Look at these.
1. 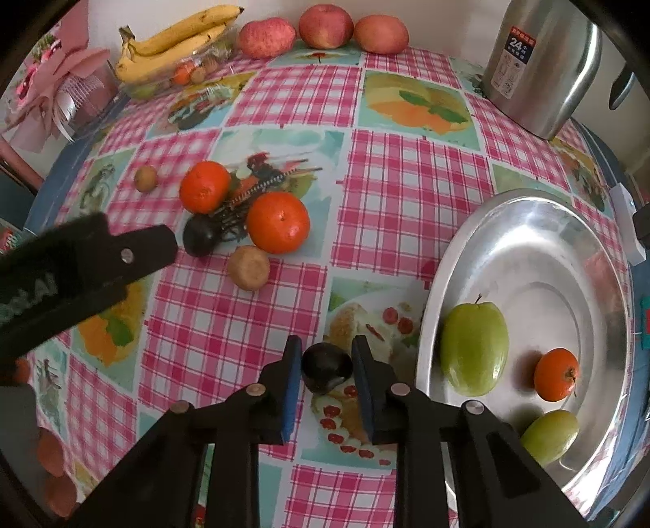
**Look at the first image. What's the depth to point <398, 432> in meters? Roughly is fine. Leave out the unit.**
0.06

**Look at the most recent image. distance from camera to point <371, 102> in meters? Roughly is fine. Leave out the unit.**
0.19

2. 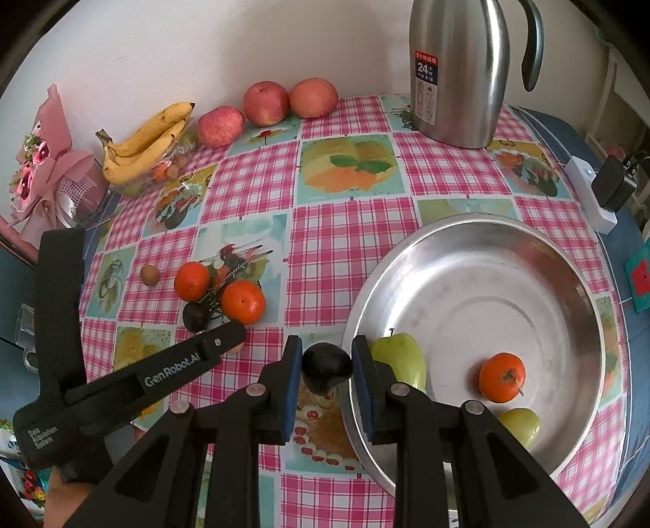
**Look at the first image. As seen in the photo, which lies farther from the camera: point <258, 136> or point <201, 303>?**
point <258, 136>

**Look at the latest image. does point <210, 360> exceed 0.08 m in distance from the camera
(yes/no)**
yes

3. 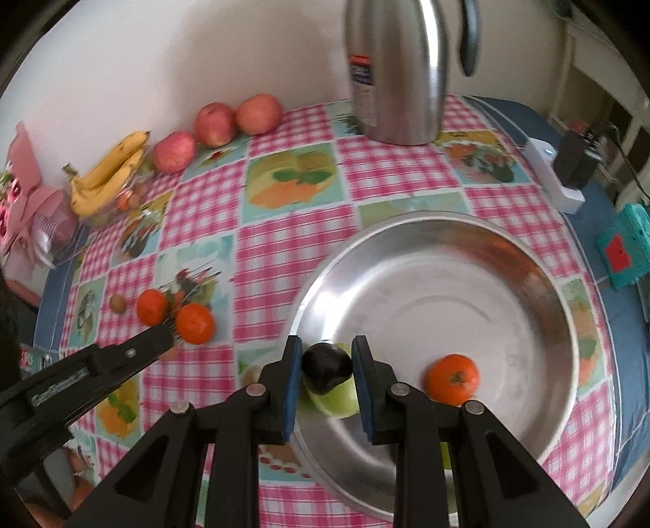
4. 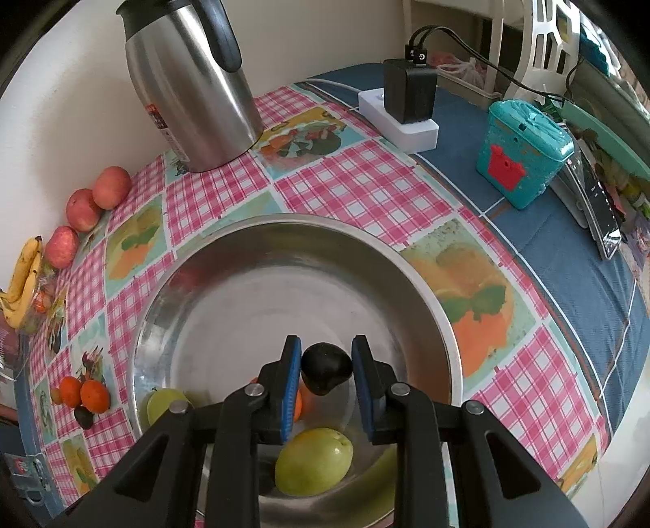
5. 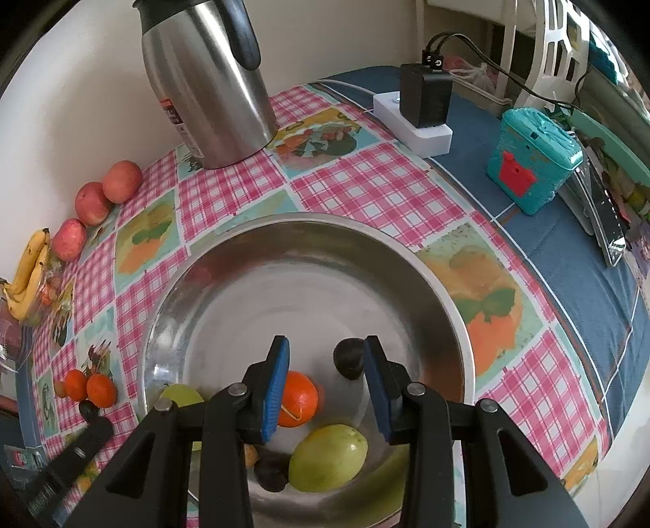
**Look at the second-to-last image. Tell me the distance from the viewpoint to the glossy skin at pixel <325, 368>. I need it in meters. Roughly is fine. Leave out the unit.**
0.11

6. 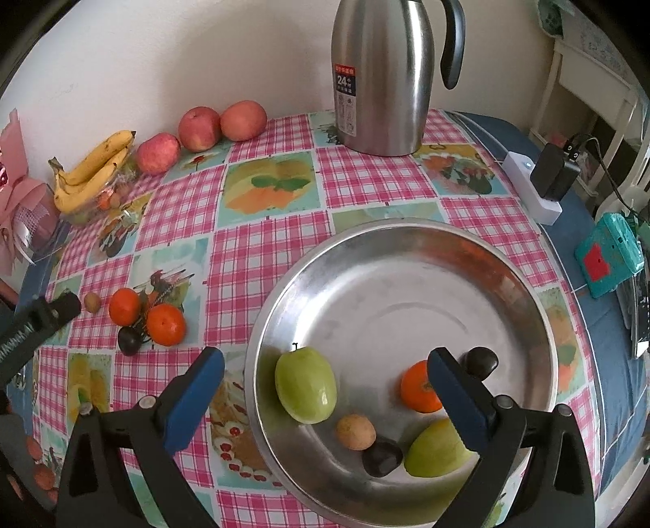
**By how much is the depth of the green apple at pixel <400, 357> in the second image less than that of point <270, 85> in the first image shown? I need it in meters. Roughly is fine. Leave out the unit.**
0.06

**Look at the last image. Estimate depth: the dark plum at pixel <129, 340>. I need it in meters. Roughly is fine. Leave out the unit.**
0.17

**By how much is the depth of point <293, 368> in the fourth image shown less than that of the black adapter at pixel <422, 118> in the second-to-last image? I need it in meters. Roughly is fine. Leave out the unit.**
0.10

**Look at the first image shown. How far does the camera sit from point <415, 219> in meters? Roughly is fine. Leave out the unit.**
0.15

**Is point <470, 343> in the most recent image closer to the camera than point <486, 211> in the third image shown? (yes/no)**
yes

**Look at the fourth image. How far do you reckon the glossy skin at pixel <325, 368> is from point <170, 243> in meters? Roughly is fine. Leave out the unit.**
0.21

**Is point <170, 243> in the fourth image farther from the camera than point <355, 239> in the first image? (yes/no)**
yes

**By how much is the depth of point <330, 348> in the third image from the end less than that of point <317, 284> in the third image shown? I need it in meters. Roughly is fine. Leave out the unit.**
0.06

